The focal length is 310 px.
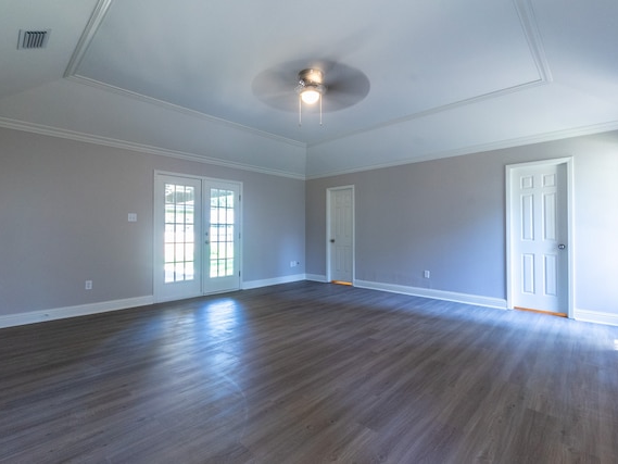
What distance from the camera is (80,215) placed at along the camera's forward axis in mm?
4282

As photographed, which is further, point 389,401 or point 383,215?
point 383,215

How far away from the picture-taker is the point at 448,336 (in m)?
3.57

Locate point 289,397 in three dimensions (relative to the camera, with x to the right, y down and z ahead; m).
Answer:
(-0.14, 1.19, 2.22)

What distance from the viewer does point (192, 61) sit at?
311 centimetres

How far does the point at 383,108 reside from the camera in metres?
4.39

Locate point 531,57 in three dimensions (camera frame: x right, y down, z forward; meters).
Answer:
(2.16, -1.70, 3.05)

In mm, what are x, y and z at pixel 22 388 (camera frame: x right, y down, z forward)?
(-2188, 1192, 2298)

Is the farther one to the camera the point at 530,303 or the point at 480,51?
the point at 530,303

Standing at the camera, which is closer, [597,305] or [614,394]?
[614,394]

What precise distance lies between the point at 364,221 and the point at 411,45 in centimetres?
390

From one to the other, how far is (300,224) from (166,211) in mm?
3194

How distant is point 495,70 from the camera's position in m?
3.34

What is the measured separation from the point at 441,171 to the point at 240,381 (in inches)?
185

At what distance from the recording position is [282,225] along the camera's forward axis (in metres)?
7.06

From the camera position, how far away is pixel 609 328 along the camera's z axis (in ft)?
12.7

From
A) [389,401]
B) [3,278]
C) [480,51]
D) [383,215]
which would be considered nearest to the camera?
[389,401]

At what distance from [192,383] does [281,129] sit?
4.18m

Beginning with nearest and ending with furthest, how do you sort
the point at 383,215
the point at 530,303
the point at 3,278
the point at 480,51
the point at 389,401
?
1. the point at 389,401
2. the point at 480,51
3. the point at 3,278
4. the point at 530,303
5. the point at 383,215

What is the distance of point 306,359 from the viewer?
2.89 metres

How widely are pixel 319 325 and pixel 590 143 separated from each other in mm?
4273

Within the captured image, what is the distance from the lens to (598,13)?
232 centimetres

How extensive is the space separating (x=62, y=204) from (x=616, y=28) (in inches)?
240
